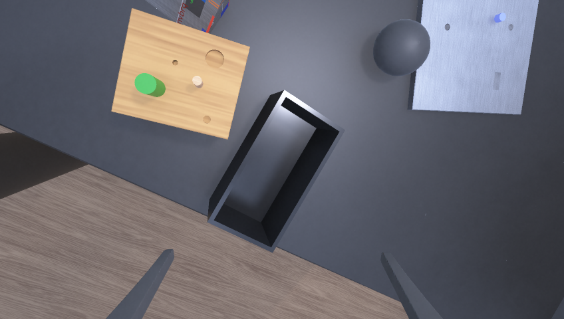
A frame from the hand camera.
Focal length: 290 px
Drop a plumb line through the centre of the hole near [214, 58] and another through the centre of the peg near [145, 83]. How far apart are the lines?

approx. 5.0 cm

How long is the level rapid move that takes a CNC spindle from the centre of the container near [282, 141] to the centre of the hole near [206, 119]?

approx. 7.8 cm

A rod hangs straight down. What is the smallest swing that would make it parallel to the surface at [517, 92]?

approx. 90°

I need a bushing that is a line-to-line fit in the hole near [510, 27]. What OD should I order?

approx. 0.8 cm

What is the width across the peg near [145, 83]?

approx. 1.3 cm

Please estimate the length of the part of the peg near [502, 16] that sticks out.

approx. 0.7 cm

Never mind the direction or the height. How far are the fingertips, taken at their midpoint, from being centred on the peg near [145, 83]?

approx. 10.5 cm

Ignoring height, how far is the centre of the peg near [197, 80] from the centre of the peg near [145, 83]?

approx. 3.2 cm

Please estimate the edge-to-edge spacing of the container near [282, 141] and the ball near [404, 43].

approx. 8.7 cm

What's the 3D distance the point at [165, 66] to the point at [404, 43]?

approx. 22.1 cm

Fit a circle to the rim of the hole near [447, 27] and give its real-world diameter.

approx. 0.8 cm

